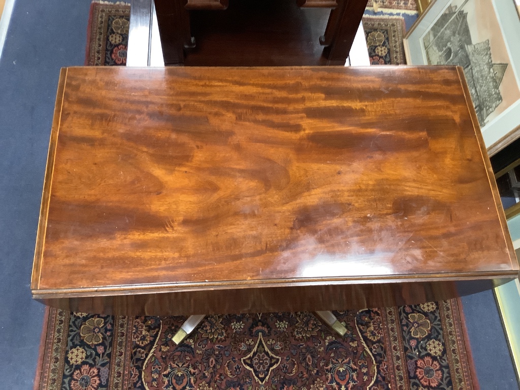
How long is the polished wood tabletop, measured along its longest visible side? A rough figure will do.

0.87 m.

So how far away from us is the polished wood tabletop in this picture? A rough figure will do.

0.95 m.

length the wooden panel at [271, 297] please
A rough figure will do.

0.92 m.

